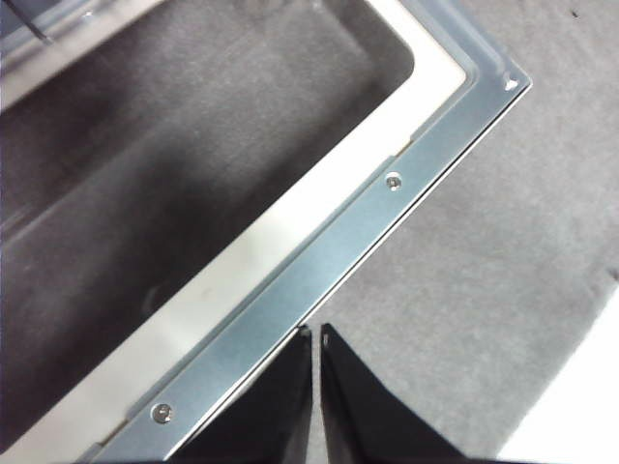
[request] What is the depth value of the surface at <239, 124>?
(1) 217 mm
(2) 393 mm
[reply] (1)
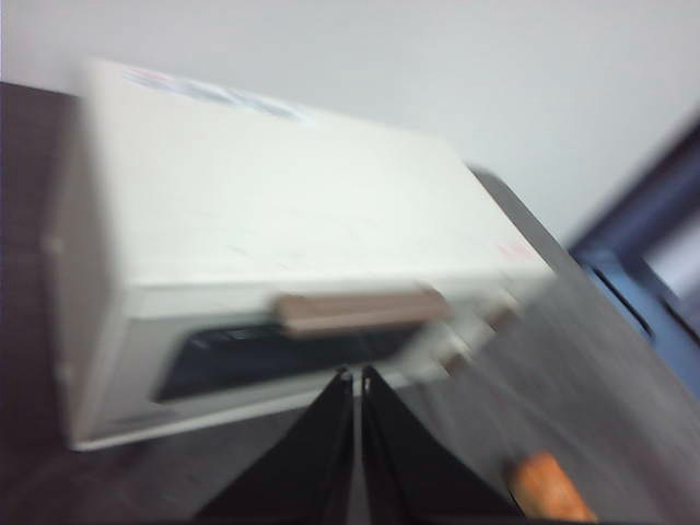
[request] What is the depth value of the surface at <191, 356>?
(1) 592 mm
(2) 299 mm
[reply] (2)
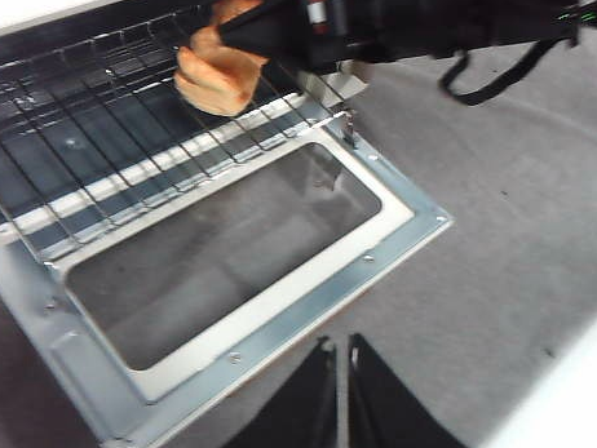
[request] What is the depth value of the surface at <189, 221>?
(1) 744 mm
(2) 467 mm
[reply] (2)
